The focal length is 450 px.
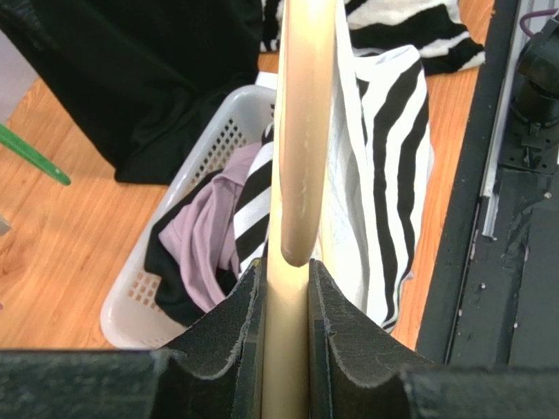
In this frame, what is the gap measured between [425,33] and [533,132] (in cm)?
20.4

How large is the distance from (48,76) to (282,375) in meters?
0.524

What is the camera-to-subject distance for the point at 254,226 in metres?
0.385

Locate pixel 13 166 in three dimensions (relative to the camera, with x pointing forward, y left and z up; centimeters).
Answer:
(70.5, 41.4, 6.6)

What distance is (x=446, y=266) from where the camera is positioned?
550 millimetres

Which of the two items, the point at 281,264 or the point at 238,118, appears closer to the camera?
the point at 281,264

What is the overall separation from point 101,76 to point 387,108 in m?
0.356

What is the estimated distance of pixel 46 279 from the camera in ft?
2.015

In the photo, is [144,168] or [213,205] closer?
[213,205]

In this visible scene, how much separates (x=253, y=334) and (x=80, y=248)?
60.5 cm

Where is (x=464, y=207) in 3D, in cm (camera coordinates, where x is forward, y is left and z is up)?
(57.9, -24.2, 0.3)

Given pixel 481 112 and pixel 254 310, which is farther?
pixel 481 112

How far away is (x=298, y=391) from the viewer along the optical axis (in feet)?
0.353

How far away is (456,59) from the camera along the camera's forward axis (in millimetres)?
650

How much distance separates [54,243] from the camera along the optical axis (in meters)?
0.637

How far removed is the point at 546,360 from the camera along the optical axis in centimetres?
47.7

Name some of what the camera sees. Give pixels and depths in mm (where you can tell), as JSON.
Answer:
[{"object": "pale cream wooden hanger", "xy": [305, 119]}, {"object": "lilac garment", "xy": [201, 238], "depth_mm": 452}]

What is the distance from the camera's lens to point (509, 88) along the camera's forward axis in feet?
2.067
